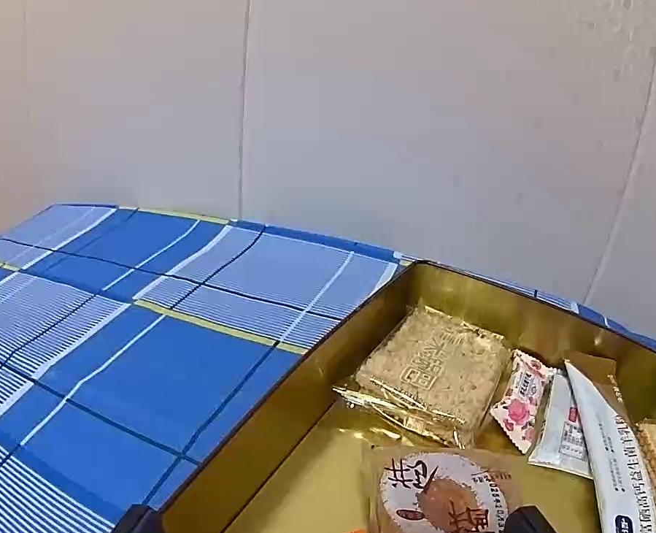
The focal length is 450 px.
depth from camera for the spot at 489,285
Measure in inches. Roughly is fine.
12
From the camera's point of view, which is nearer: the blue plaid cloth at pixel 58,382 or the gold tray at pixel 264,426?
gold tray
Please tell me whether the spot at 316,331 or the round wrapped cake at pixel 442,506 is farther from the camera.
spot at 316,331
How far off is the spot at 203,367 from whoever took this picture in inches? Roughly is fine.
11
